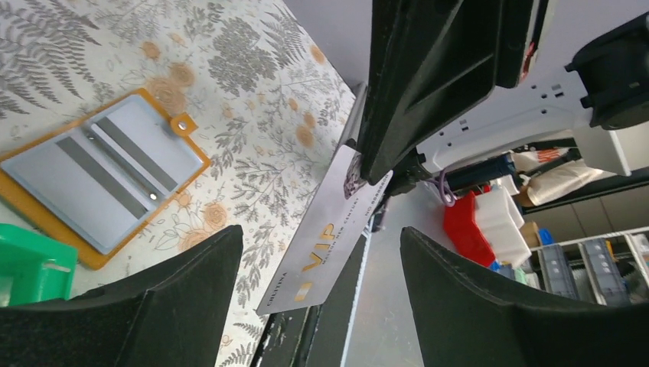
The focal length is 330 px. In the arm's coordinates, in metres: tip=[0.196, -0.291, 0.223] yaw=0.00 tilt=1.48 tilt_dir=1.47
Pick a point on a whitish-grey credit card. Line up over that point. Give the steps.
Whitish-grey credit card: at (345, 200)
Where the gripper would land: (318, 229)
Gap right in the image ≈ 0.007 m
Gap up in the image ≈ 0.014 m
Image right, in the arm's axes = (cos(yaw), sin(yaw)) = (cos(0.00), sin(0.00)) = (1.000, 0.000)
Image up, in the arm's axes = (-sin(yaw), cos(yaw)) = (0.000, 1.000)
Move = gap right * image right + gap up * image up = 0.007 * (1.000, 0.000) + 0.014 * (0.000, 1.000) = (0.007, 0.014) m
New position = tip + move = (0.196, -0.291) + (0.007, 0.014) = (0.203, -0.277) m
Length of the move = sqrt(0.007^2 + 0.014^2) = 0.016 m
Lined up before the move (within 0.02 m)? 0.016 < 0.02, so yes
